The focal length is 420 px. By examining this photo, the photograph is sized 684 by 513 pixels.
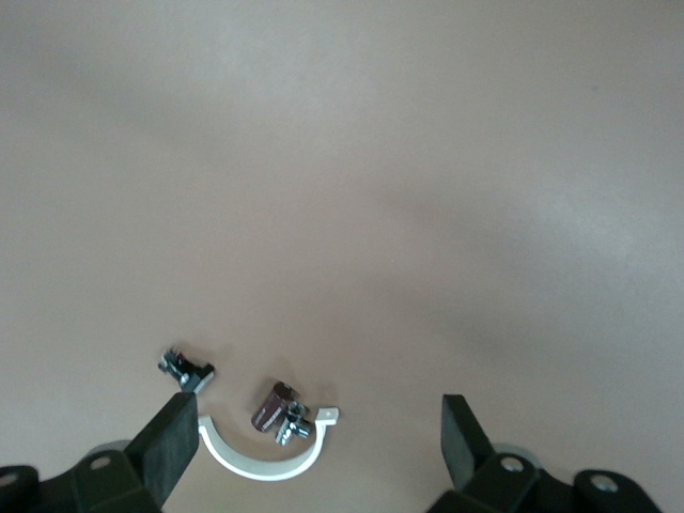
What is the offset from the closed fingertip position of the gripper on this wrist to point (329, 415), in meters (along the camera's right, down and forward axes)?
(-0.009, 0.132, 0.356)

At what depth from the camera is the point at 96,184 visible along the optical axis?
18.50 inches

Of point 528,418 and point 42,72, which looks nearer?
point 42,72

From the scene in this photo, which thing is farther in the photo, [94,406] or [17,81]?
[94,406]

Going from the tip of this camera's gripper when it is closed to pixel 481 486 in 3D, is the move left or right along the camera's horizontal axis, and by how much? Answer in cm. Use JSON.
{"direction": "right", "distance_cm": 4.2}

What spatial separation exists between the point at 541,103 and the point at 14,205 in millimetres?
598

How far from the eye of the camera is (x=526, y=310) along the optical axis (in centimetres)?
47.3

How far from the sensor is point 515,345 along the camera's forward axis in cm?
48.7

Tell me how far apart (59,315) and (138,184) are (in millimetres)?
214

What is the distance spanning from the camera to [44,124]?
0.454m

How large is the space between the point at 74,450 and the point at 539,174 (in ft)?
2.335

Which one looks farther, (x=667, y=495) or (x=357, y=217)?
(x=667, y=495)

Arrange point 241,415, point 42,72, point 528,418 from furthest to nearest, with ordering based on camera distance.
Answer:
point 241,415, point 528,418, point 42,72

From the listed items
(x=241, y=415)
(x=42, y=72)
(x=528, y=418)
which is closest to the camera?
(x=42, y=72)

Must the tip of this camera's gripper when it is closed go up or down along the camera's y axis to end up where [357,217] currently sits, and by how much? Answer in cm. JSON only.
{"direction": "up", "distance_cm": 11.0}

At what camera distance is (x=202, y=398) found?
0.546m

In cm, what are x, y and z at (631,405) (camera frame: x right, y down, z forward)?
(34.6, 17.5, 49.8)

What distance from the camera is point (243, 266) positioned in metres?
0.486

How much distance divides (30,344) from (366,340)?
44.3cm

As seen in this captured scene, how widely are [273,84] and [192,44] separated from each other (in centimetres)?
9.0

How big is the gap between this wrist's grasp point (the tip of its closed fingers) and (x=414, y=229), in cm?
31.9

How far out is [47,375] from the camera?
0.556 meters

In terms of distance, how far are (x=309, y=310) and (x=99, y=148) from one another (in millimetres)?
298

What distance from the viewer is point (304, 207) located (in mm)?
459

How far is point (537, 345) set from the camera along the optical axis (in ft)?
1.591

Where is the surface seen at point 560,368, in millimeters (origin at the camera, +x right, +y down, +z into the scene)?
(257, 128, 491)

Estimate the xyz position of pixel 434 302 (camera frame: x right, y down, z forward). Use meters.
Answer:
(0.103, 0.048, 0.479)
